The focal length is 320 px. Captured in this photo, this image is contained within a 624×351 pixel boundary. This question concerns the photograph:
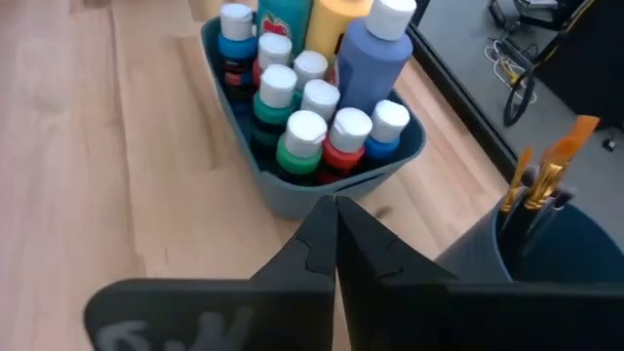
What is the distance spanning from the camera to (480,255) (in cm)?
18.1

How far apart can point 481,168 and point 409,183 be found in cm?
10.3

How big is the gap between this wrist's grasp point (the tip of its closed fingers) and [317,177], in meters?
0.145

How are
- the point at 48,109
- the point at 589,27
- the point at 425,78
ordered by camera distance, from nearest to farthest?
the point at 48,109
the point at 425,78
the point at 589,27

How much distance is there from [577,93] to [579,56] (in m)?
0.216

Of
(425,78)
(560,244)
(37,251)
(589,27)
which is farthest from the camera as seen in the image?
(589,27)

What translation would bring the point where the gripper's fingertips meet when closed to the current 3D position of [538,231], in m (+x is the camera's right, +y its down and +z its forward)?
(0.122, 0.013, 0.072)

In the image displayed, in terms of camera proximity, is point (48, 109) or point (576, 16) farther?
point (576, 16)

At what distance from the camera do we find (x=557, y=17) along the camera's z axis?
2261mm

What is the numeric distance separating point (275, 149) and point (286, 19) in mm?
107

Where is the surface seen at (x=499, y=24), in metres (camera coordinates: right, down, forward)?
(1.454, -1.162, 2.389)

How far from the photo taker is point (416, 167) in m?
0.350

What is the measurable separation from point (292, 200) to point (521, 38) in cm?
276.6

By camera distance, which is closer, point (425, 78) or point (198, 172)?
point (198, 172)

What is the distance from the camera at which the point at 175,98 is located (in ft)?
1.101

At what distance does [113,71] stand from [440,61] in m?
0.410

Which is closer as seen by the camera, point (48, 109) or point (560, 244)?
point (560, 244)

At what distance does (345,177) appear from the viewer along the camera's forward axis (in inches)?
10.05

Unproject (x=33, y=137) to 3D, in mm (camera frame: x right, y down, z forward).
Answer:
(-248, -35, 281)

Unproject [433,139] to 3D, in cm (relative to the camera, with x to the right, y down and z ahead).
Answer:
(14.8, -4.4, 37.8)

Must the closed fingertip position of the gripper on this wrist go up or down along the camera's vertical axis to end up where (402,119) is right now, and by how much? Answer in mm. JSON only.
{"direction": "up", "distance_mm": 62}

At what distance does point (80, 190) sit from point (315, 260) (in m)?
0.279

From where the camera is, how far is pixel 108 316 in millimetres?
35

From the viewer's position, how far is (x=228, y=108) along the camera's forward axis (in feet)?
0.912

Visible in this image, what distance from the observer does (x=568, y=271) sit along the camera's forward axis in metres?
0.195

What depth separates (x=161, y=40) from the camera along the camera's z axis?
0.379m

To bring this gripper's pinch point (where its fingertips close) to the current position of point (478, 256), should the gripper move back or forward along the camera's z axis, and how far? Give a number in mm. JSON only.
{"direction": "forward", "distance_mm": 72}
